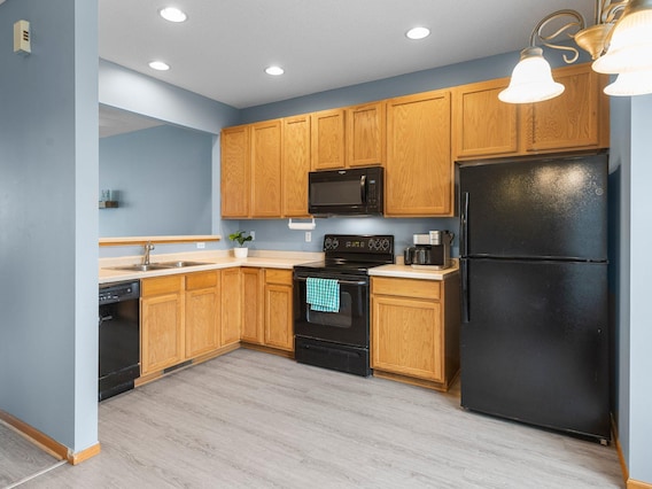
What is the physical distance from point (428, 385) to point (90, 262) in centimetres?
247

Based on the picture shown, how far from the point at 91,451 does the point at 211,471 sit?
69 centimetres

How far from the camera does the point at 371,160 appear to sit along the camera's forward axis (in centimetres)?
359

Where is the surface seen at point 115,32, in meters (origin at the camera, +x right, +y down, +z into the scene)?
(-1.53, -1.54, 2.92)

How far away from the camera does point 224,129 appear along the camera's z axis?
4475mm

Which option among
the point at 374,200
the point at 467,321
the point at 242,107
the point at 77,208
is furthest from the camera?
the point at 242,107

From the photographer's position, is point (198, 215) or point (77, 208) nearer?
point (77, 208)

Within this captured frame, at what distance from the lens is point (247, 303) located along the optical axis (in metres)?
3.98

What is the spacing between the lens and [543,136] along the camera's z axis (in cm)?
288

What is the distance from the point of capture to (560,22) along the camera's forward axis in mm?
2814

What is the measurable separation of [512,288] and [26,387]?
2965 mm

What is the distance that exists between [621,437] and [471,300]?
1.02m

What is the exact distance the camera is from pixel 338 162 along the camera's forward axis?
3765mm

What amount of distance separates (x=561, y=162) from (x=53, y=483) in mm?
3139

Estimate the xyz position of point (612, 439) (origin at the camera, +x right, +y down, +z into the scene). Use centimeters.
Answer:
(164, 112, 234)

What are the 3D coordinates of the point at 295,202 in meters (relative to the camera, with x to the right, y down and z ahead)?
(-0.30, -0.42, 4.04)

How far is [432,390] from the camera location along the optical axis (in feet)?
10.1

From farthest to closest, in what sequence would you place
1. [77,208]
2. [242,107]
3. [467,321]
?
[242,107] → [467,321] → [77,208]

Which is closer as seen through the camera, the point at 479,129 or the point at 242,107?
the point at 479,129

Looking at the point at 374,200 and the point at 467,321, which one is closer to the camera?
the point at 467,321

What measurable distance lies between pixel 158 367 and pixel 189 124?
7.92ft

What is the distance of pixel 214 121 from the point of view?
444 centimetres

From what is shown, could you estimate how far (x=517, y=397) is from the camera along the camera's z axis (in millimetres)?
2504
